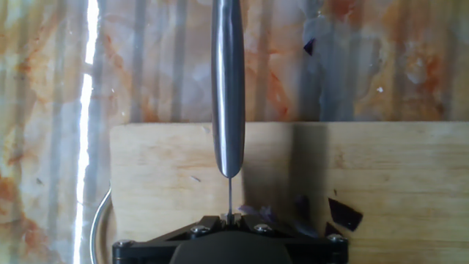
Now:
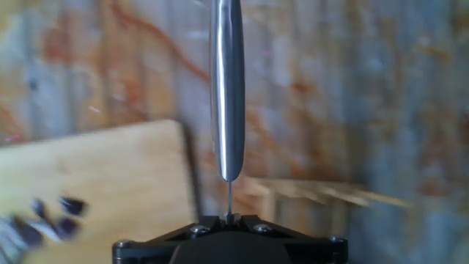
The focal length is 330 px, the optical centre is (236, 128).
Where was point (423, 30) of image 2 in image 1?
out of view
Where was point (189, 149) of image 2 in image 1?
out of view
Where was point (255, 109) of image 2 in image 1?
out of view
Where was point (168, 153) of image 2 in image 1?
out of view
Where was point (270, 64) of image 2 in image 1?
out of view
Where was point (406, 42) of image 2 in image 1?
out of view
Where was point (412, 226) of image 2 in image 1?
out of view
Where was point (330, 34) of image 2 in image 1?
out of view
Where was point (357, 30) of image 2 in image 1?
out of view
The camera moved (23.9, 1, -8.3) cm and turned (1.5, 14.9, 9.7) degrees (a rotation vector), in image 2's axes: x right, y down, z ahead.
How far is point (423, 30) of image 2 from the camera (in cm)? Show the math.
In image 1: out of view, so can't triangulate
Depth ~ 46.6 cm
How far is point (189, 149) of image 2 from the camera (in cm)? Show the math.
In image 1: out of view, so can't triangulate
Depth ~ 42.1 cm
